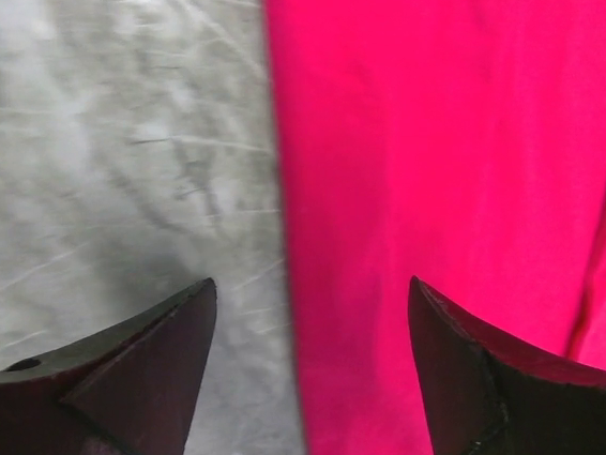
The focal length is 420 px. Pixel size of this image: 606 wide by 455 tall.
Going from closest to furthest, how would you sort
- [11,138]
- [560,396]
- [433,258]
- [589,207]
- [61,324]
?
[560,396] < [11,138] < [61,324] < [433,258] < [589,207]

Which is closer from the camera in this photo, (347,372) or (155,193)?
(155,193)

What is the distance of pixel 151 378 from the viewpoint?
3.77 inches

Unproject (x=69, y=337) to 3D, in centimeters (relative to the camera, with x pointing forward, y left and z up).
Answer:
(14.1, 7.7, -3.6)

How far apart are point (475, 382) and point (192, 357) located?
0.263ft

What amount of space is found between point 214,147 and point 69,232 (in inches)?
2.00

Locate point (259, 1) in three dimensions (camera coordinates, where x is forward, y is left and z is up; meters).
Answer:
(0.125, 0.013, 0.066)

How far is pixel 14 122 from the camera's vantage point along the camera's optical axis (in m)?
0.115

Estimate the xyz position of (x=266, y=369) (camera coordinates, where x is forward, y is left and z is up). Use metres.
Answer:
(0.175, 0.015, -0.059)

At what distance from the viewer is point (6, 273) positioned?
12.8cm

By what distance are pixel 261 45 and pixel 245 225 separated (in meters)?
0.058

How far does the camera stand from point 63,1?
11.0cm

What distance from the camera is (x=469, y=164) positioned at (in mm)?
167

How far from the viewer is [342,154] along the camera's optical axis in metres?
0.148

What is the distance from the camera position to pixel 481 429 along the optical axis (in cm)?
7.4

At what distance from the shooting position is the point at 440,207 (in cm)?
17.0

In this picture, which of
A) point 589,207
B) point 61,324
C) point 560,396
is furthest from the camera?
point 589,207

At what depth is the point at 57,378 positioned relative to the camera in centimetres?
6.5

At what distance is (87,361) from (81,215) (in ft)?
0.212

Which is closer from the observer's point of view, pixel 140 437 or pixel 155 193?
pixel 140 437

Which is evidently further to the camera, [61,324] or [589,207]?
[589,207]

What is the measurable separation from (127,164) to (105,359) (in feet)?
0.219

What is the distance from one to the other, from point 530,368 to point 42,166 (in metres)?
0.130
